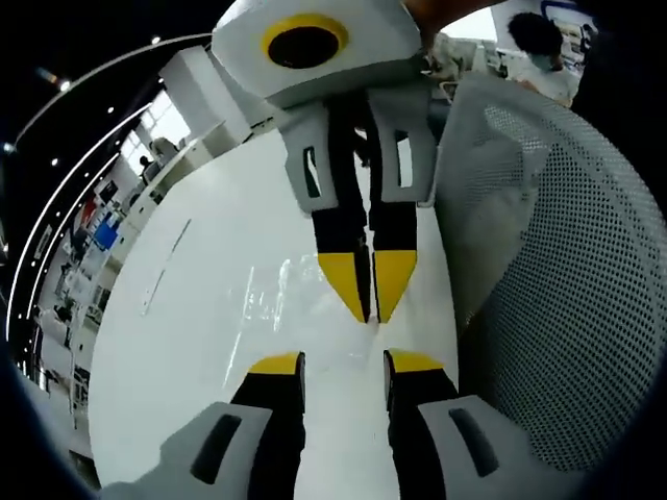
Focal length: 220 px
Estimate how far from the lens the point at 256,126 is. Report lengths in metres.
Close to 3.854 m.
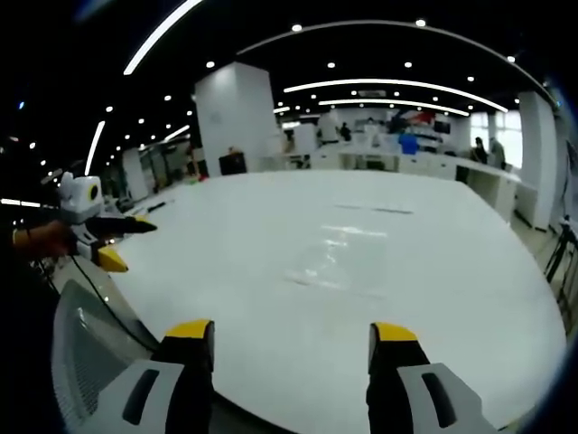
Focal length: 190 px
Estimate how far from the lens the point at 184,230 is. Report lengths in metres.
Close to 0.606 m.
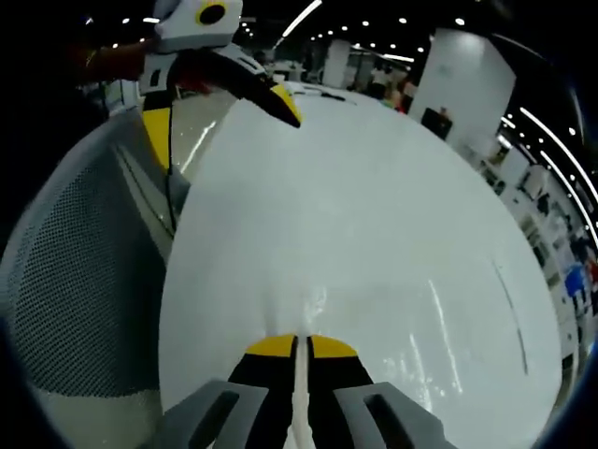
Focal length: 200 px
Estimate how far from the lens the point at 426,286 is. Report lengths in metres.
Close to 0.218 m.
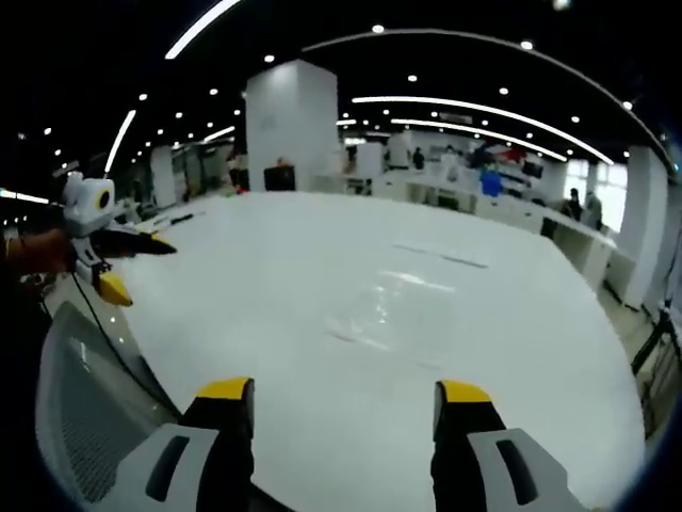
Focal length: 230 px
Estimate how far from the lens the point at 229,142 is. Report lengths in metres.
Close to 3.889 m.
